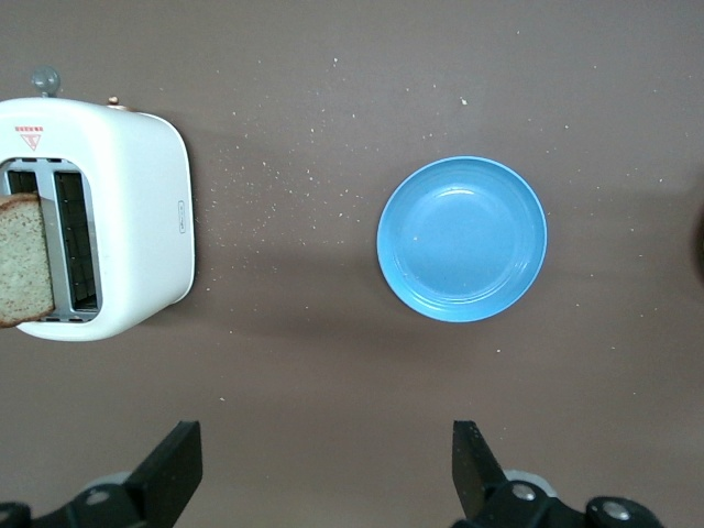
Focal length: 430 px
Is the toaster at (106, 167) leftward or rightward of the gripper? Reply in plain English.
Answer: To center on the toaster at (106, 167), the arm must translate left.
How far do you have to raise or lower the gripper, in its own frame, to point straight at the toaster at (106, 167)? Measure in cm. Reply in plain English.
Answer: In the end effector's frame, the vertical correction needed to align with the toaster at (106, 167) is 13.1 centimeters up.
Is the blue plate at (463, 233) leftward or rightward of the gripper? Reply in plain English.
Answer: To center on the blue plate at (463, 233), the arm must translate right.
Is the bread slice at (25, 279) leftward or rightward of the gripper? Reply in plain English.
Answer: To center on the bread slice at (25, 279), the arm must translate left.
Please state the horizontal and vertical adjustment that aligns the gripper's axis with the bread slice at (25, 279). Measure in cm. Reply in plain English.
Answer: In the gripper's frame, pointing the fingers straight at the bread slice at (25, 279) calls for a shift of 27.5 centimeters left and 3.5 centimeters up.
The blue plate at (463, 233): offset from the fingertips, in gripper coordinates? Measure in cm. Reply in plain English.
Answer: In the gripper's frame, the offset from the fingertips to the blue plate at (463, 233) is 14.0 centimeters right, 7.3 centimeters up and 36.0 centimeters forward.
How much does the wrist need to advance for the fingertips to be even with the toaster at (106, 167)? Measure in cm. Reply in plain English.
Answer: The forward offset of the toaster at (106, 167) from the gripper's fingertips along the gripper's pointing direction is 21.4 centimeters.
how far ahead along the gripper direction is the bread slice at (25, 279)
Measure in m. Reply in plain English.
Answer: The fingertips would draw level with the bread slice at (25, 279) after a forward move of 0.204 meters.
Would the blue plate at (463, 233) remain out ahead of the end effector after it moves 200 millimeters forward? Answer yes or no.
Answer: yes
